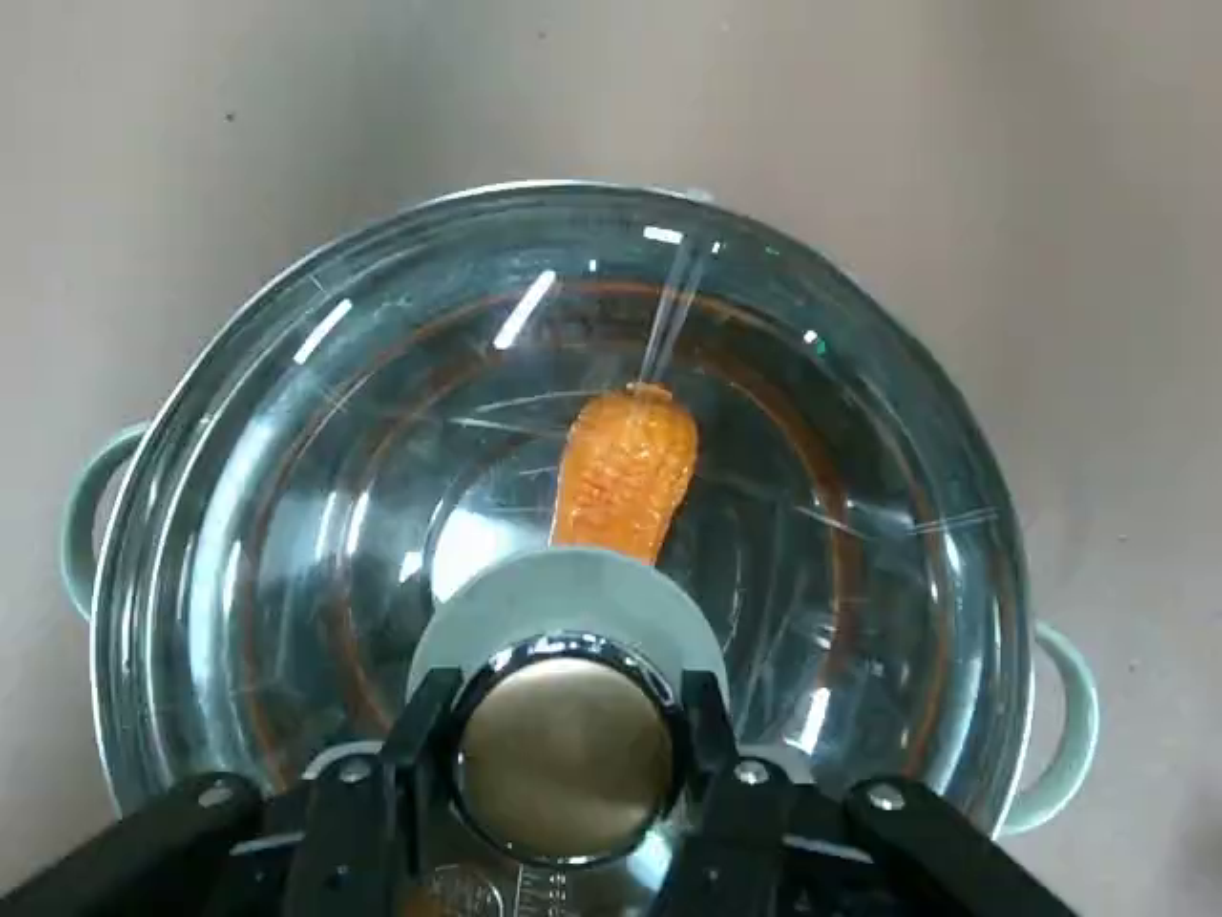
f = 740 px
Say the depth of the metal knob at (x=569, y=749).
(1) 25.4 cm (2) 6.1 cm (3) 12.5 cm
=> (3)
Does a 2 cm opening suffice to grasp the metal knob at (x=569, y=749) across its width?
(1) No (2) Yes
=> (1)
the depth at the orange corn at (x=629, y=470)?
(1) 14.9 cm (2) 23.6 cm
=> (2)
